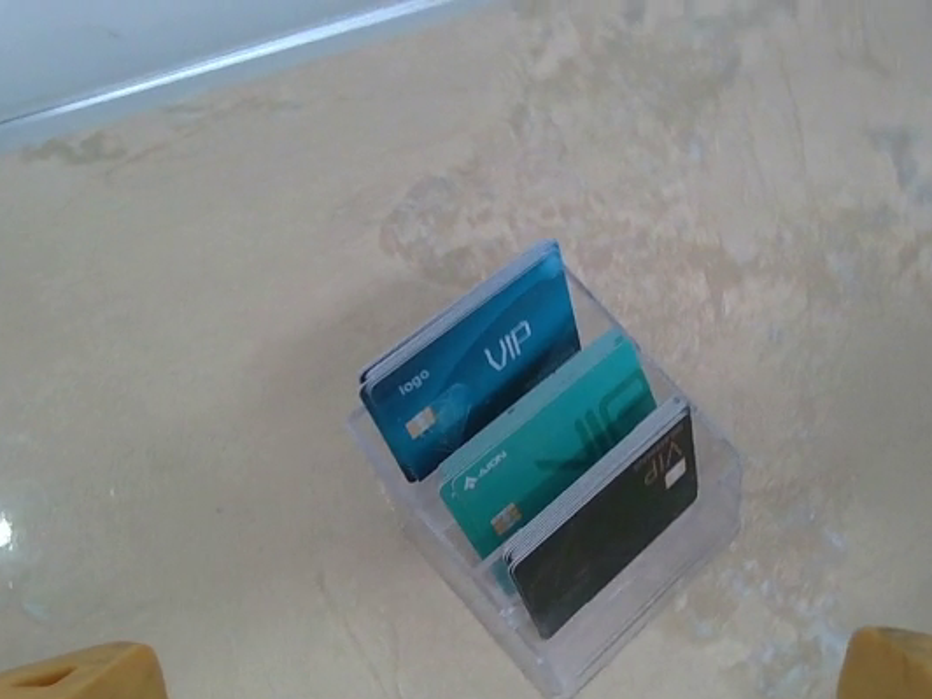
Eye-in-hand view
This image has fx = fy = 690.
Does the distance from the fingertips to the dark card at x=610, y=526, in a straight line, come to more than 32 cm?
No.
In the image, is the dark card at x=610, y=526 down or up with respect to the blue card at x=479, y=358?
Down.
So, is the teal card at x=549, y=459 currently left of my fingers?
No.
